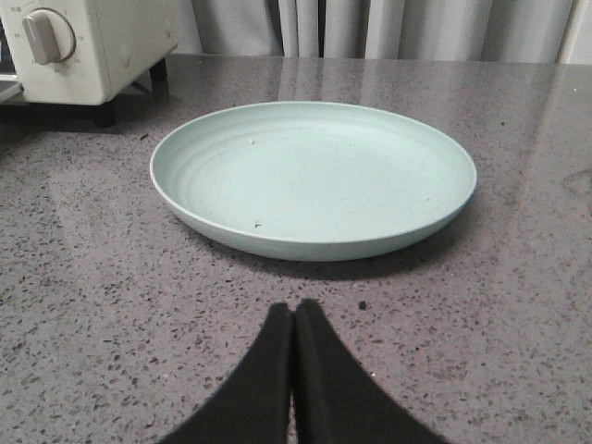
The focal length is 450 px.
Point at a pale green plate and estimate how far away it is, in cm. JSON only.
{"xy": [297, 180], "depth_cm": 30.6}
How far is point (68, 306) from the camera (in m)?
0.21
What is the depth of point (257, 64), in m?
0.58
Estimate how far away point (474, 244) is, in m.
0.25
